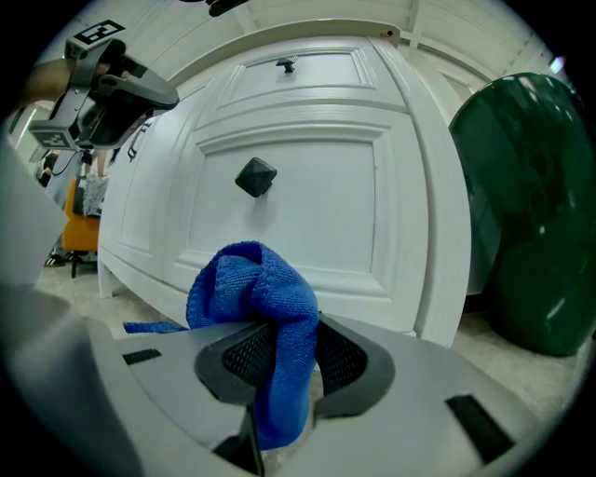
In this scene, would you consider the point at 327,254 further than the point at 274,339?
Yes

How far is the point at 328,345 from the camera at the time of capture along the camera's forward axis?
0.074m

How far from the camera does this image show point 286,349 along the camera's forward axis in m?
0.079

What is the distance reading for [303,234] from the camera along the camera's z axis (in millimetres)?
118

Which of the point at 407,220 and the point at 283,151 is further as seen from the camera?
the point at 283,151

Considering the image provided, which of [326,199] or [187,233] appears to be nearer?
[326,199]

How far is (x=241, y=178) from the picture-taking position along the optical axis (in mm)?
110

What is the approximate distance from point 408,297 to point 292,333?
0.097m

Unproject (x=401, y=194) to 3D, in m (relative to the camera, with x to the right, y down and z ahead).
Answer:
(0.087, -0.041, 0.099)

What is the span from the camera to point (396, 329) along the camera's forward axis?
95 millimetres

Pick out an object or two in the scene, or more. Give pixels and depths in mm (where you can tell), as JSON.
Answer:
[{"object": "glossy dark green bin", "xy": [530, 204]}, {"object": "blue cloth", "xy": [250, 288], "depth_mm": 79}]

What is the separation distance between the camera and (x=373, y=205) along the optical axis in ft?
0.351

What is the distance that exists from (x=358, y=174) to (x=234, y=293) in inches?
5.16

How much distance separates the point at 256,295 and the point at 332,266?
65 millimetres

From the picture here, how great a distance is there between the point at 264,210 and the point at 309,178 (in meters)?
0.051

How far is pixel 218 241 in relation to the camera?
134mm

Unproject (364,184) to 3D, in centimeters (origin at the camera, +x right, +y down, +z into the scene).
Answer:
(5.7, -5.0, 10.9)

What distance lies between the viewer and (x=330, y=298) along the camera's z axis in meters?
0.107
